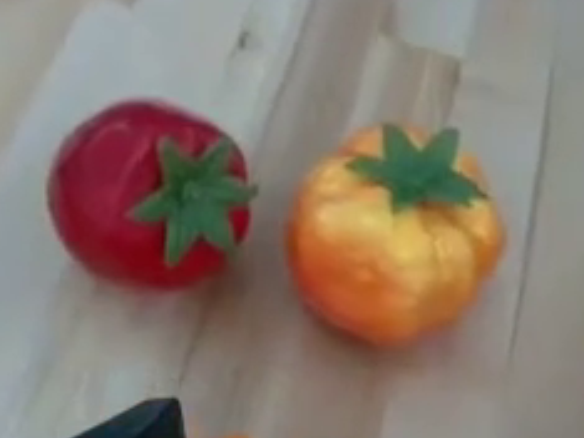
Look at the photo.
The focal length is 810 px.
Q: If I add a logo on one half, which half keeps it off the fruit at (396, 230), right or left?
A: Left
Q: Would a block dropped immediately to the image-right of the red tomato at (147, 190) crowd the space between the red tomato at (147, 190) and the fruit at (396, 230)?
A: Yes
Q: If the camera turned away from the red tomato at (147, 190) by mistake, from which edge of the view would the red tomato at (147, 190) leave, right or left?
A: Left
